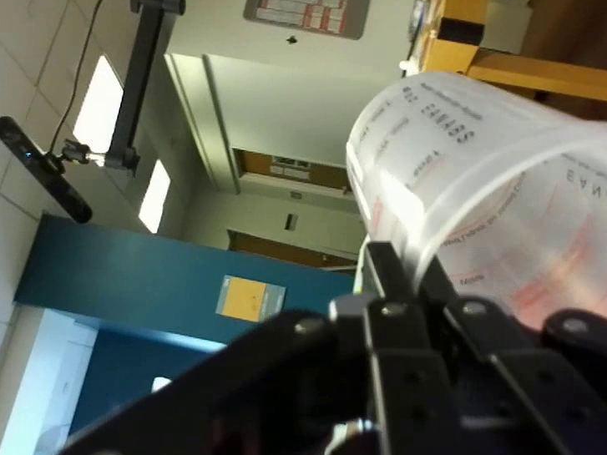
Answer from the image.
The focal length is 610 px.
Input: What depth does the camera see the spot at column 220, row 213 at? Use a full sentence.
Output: The spot at column 220, row 213 lies at roughly 6.17 m from the camera.
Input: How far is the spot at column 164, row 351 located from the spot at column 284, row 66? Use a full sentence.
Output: The straight-line distance between the spot at column 164, row 351 and the spot at column 284, row 66 is 2.15 m.
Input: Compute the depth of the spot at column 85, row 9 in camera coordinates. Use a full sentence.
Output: The estimated depth of the spot at column 85, row 9 from the camera is 3.35 m.
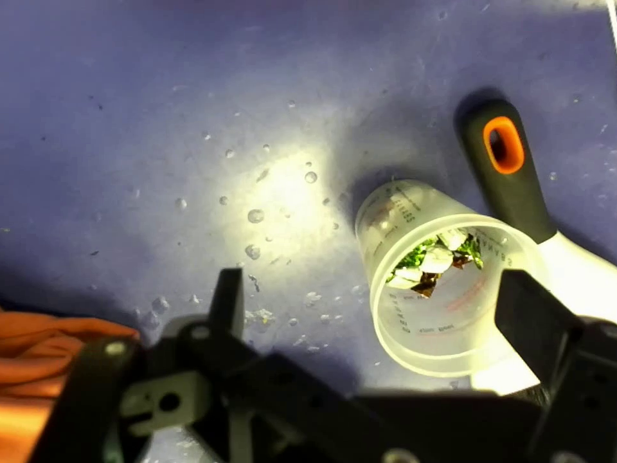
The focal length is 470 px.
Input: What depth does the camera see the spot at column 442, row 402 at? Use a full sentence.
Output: The spot at column 442, row 402 lies at roughly 0.10 m from the camera.
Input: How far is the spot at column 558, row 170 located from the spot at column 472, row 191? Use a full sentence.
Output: The straight-line distance between the spot at column 558, row 170 and the spot at column 472, row 191 is 0.06 m.
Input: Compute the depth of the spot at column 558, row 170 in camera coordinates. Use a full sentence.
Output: The estimated depth of the spot at column 558, row 170 from the camera is 0.34 m.
